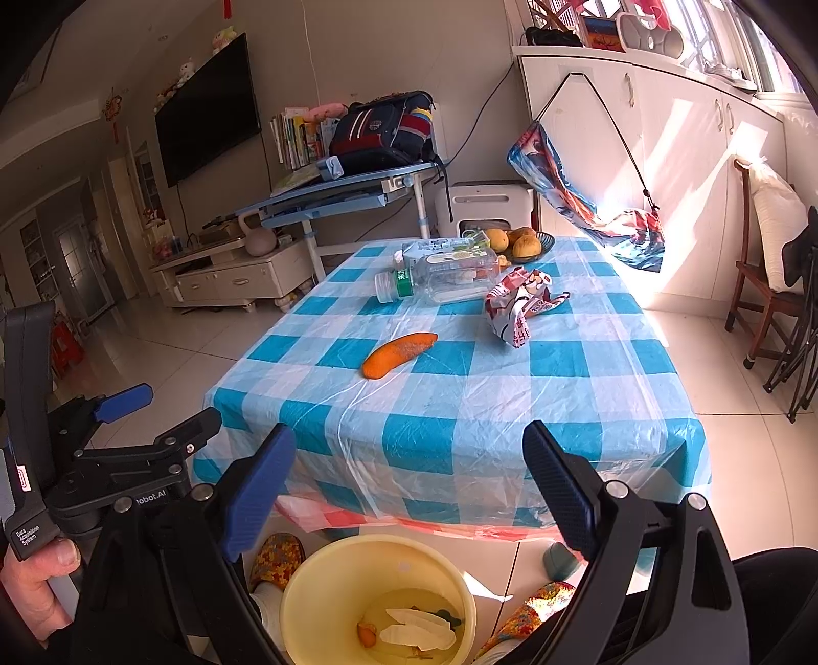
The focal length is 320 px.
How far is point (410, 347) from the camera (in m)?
0.31
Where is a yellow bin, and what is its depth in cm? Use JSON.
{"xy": [379, 599], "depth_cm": 41.2}
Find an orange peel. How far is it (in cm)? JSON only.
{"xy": [400, 354], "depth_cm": 30.7}
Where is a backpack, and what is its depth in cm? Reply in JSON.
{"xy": [379, 138], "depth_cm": 81.4}
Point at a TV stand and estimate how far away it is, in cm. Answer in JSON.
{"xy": [230, 276], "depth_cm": 152.7}
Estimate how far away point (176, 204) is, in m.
1.94
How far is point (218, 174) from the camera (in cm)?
161.9
